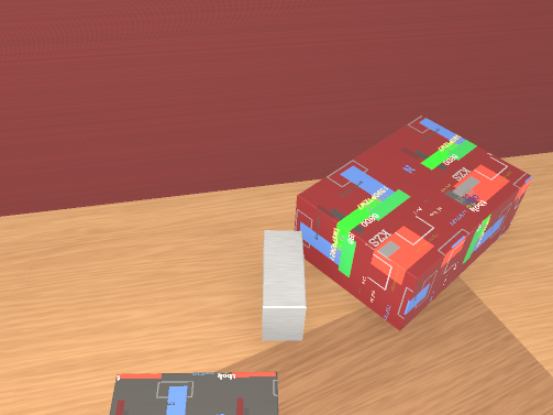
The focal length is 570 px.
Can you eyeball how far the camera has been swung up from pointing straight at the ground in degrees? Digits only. 47
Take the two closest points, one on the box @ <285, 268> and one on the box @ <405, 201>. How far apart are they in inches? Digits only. 0.4
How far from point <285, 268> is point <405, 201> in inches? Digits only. 4.6
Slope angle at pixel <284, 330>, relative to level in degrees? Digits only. 90
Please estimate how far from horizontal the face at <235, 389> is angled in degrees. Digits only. 0
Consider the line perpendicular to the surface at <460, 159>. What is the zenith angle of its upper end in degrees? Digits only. 0
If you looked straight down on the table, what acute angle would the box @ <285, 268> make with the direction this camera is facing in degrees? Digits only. 2
